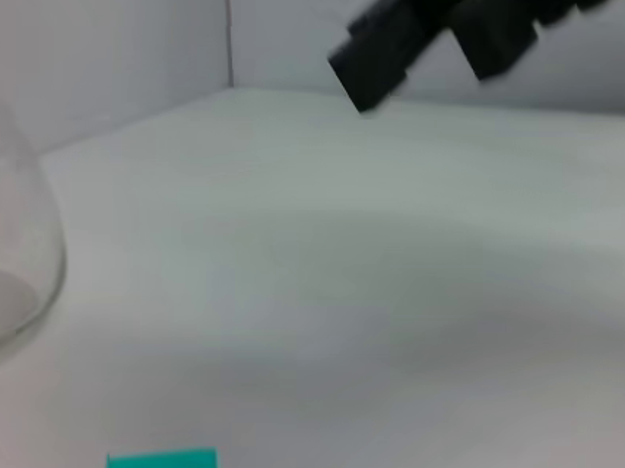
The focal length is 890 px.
Am I right that the surface at (208, 317) is closer to the camera than the surface at (91, 241), or not?
a: Yes b: No
a
Am I right that the surface at (470, 346) is closer to the camera than the surface at (120, 188), or not?
a: Yes b: No
a
Am I right that the surface at (10, 80) is closer to the camera than the surface at (133, 435), or not?
a: No b: Yes
a
Given 130 mm, is the surface at (333, 461) nearer the camera than that?
a: Yes b: No
b
distance the surface at (470, 346) and the surface at (120, 188)
a: 1130 mm b: 556 mm c: 135 mm d: 274 mm
d
what's the real distance the surface at (333, 461) to the surface at (208, 317)
a: 113 mm b: 170 mm
a
Kindly provide the distance between the surface at (10, 80) and the surface at (133, 435).
a: 356 mm b: 214 mm c: 77 mm d: 129 mm
a
